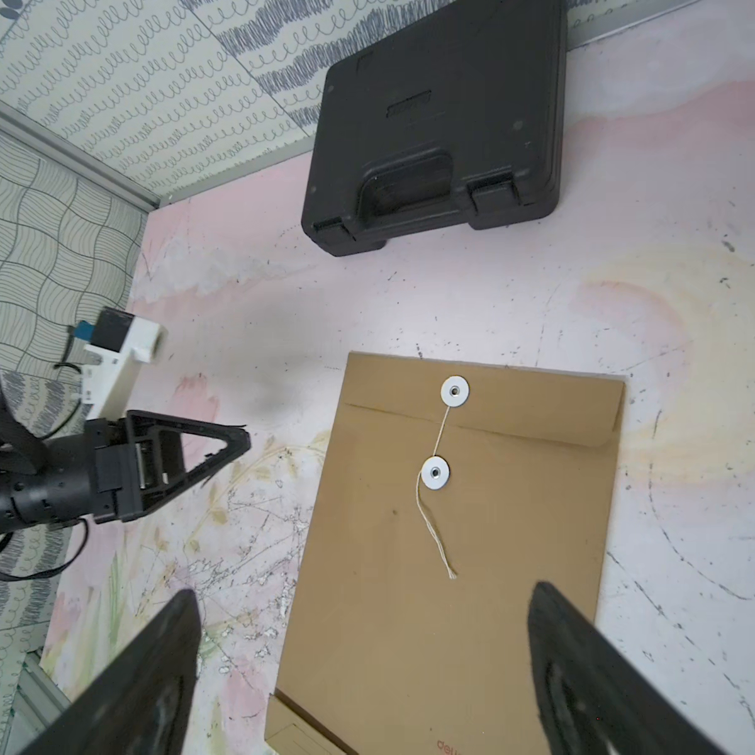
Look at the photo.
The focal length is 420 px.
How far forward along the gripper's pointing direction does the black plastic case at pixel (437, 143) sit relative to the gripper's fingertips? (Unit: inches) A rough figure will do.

The black plastic case at pixel (437, 143): 13 in.

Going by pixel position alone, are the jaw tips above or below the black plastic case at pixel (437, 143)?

The jaw tips appear below the black plastic case at pixel (437, 143) in the picture.

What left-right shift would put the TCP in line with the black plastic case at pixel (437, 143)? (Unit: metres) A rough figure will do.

0.06 m to the right, approximately.

